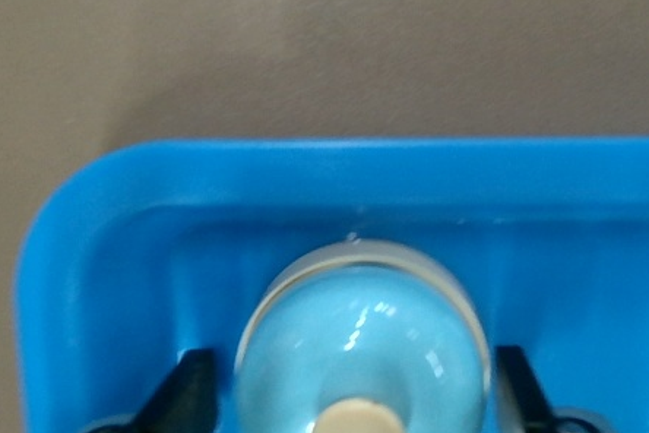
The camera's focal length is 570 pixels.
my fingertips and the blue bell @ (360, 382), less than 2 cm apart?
no
